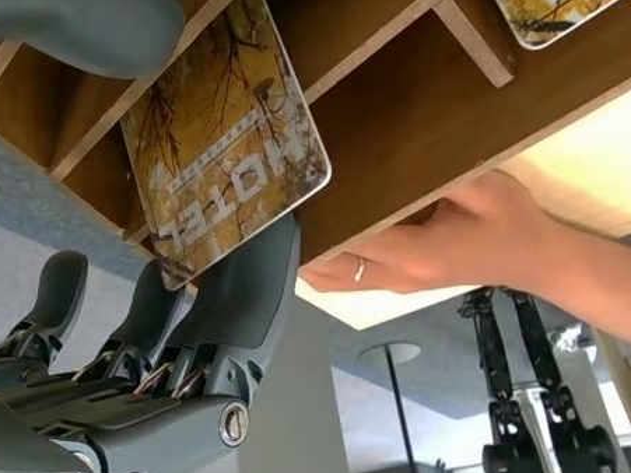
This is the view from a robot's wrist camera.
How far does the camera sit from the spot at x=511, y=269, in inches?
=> 15.7 in
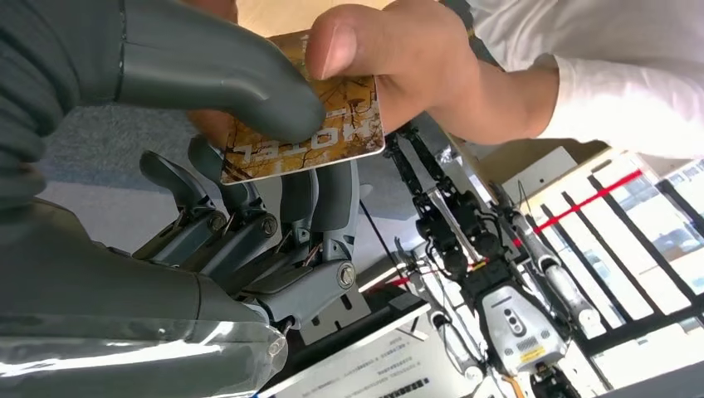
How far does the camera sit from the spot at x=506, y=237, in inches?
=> 71.1 in
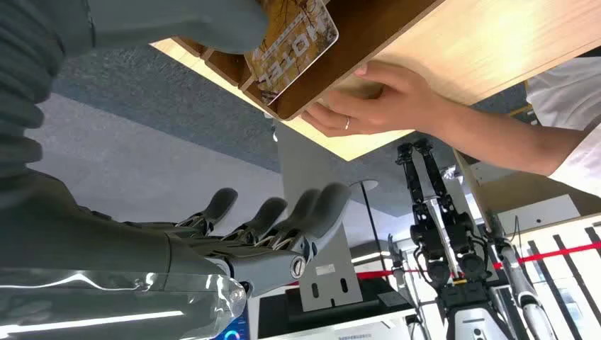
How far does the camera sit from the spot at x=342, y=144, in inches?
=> 20.5 in
